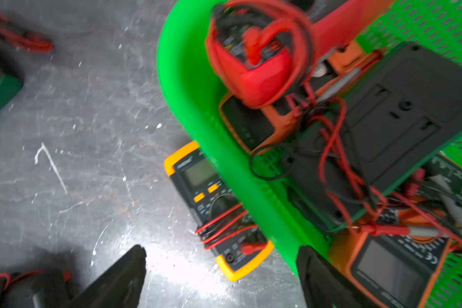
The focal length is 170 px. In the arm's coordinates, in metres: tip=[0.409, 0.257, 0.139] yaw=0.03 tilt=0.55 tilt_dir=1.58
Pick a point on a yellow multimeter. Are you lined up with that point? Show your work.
Yellow multimeter: pixel (201, 181)
Spot straight below the gripper: (225, 215)
Gap right in the image ≈ -0.026 m
Gap up in the image ≈ 0.032 m
Image right, in the arm's axes = (cos(yaw), sin(yaw)) = (cos(0.03), sin(0.03)) = (1.000, 0.030)
Image up, in the arm's axes = (-sin(yaw), cos(yaw)) = (-0.030, 1.000)
Move = gap right · image right + gap up · image up = -0.026 · (1.000, 0.030) + 0.032 · (-0.030, 1.000) = (-0.027, 0.031) m
New position = tip + move = (0.409, 0.257) + (-0.027, 0.031) = (0.382, 0.288) m
Distance to move = √((-0.027)² + 0.031²) = 0.041 m
Lined up (within 0.02 m)? 0.041 ≥ 0.02, so no
